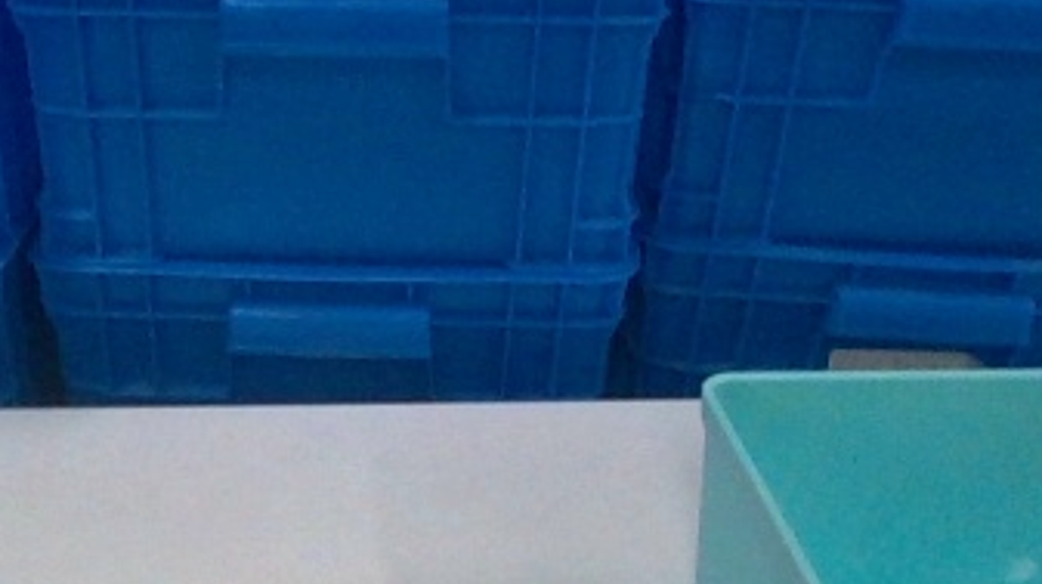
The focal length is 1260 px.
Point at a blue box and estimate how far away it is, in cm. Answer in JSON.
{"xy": [409, 97], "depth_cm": 58.2}
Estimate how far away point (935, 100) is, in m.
0.615
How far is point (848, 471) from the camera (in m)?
0.452
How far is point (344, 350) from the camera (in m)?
0.633
